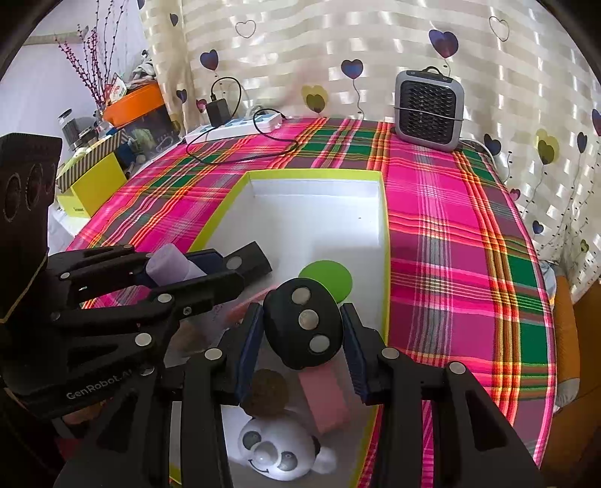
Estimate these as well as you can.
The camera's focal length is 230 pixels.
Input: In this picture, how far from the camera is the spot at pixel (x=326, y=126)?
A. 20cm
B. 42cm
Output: B
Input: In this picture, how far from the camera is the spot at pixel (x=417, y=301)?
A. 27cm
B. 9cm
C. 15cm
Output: C
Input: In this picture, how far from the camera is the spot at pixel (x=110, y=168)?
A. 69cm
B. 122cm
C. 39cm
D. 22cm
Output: C
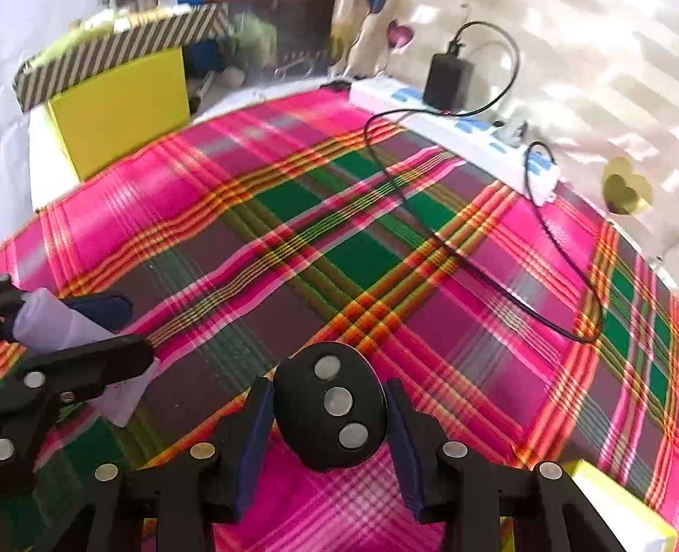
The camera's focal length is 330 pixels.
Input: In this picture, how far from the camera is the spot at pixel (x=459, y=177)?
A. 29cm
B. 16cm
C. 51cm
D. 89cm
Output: A
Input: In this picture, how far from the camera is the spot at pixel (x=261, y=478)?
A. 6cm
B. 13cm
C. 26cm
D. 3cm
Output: B
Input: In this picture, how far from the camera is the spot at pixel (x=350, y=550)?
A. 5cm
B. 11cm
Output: B
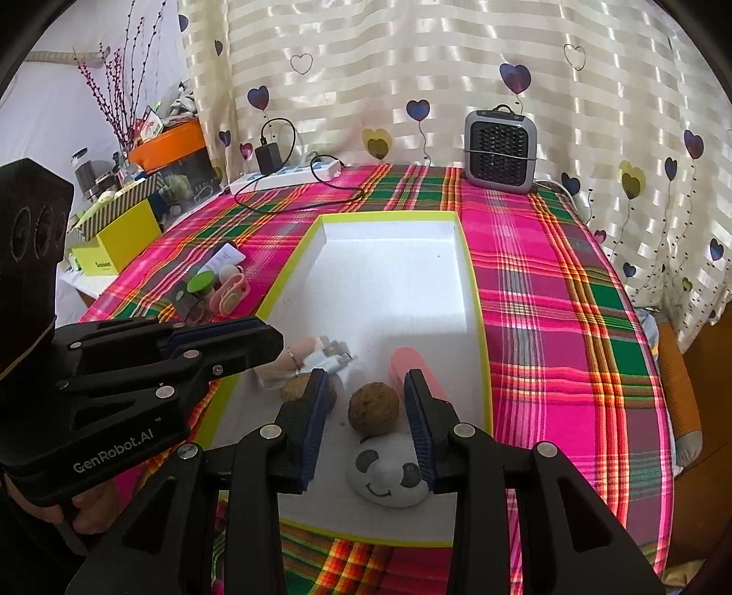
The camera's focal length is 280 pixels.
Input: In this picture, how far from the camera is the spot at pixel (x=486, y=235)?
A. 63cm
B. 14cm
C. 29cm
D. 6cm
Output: C
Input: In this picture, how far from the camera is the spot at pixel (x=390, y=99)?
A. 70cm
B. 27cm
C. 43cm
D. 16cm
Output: C
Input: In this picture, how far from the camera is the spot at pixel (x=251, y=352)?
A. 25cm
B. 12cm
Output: B
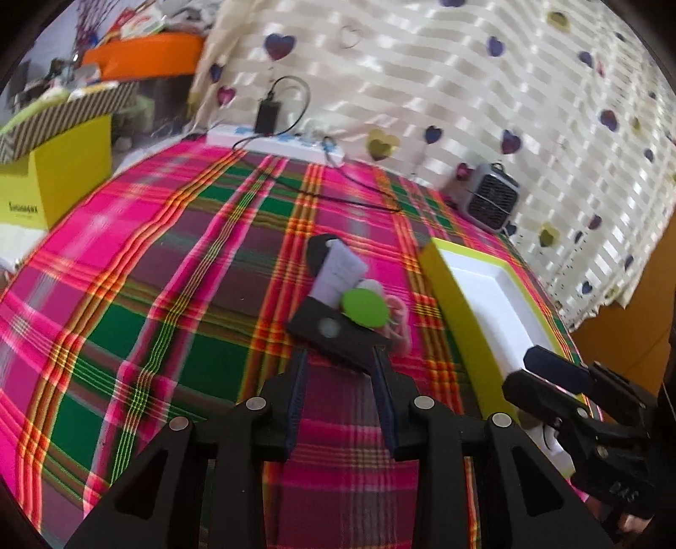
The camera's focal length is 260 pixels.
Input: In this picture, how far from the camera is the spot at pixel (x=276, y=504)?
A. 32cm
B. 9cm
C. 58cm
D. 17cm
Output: B
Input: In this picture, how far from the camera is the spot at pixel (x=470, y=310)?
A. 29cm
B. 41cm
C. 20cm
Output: C
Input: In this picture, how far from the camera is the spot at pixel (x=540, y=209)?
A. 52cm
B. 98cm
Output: A
